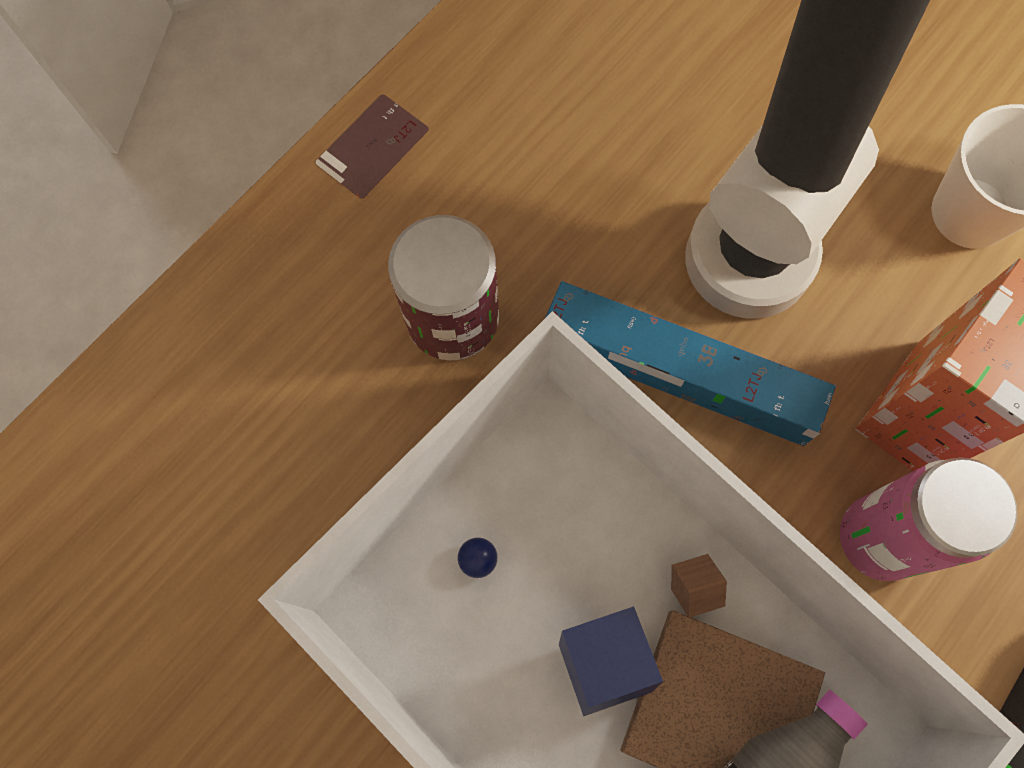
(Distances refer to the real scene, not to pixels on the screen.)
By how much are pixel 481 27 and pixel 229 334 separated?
34.5 cm

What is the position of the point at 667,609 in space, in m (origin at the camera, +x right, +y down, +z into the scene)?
(0.112, 0.163, 0.694)

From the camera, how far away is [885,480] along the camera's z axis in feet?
2.369

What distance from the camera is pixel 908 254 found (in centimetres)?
77.4

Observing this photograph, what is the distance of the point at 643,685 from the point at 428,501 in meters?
0.209

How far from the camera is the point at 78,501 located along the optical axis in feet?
2.374

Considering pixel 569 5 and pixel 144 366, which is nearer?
pixel 144 366

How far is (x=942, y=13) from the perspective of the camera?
0.839 meters

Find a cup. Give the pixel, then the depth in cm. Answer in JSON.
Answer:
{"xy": [992, 173], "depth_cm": 77.7}

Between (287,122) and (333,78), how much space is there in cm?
11.0

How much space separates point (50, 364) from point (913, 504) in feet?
4.291

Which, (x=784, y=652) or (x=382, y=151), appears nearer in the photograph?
(x=784, y=652)

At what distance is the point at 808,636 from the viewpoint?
0.687 meters

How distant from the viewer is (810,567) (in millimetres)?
603

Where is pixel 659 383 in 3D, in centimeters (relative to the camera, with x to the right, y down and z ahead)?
(11.2, 0.0, 72.9)

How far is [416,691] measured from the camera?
2.229 ft

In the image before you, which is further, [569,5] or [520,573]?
[569,5]

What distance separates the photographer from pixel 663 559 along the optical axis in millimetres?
704
